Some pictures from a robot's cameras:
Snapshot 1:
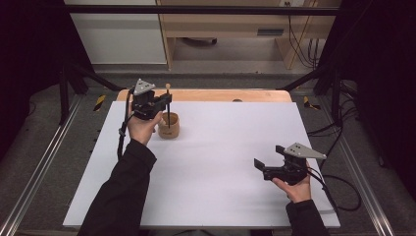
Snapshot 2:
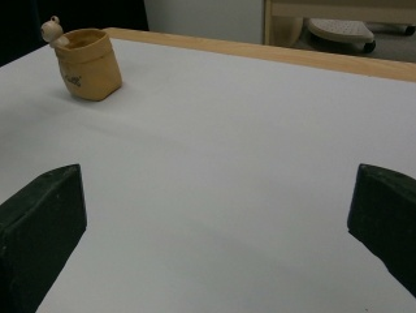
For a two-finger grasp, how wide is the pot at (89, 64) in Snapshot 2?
Just about 7 cm.
